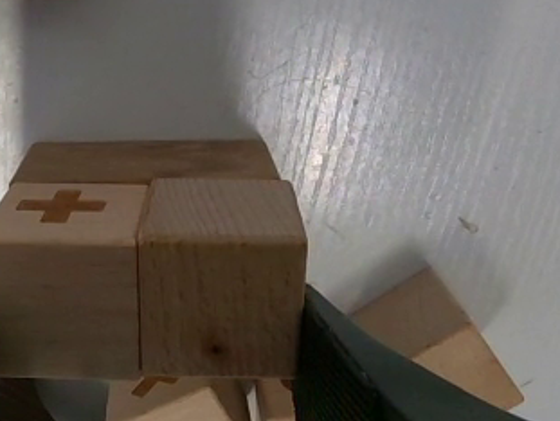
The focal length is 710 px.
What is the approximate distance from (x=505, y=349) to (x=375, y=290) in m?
0.046

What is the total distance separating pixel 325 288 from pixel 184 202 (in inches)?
2.88

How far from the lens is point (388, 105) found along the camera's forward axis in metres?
0.182

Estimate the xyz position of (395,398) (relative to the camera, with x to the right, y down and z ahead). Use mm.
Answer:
(14, 23, 89)

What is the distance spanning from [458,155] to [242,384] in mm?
88

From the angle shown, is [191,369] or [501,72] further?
[501,72]

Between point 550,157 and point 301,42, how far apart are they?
7.3 cm

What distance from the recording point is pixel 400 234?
0.649ft

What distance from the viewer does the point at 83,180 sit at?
0.150 m

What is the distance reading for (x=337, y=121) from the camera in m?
0.182

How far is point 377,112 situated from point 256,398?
85 millimetres

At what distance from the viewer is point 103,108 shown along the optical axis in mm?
171

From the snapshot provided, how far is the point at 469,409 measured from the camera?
0.087m

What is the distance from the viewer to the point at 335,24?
172 millimetres

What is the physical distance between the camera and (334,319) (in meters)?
0.124

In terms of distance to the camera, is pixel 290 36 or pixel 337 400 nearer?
pixel 337 400

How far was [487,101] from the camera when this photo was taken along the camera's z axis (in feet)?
0.610

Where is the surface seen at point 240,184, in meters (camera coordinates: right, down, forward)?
(-0.009, -0.006, 0.150)

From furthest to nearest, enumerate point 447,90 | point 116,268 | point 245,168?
1. point 447,90
2. point 245,168
3. point 116,268

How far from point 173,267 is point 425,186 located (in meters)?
0.089

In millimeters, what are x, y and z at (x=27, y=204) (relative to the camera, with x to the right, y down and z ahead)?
(-51, -1, 136)

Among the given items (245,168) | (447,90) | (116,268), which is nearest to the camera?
(116,268)

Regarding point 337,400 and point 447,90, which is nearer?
point 337,400
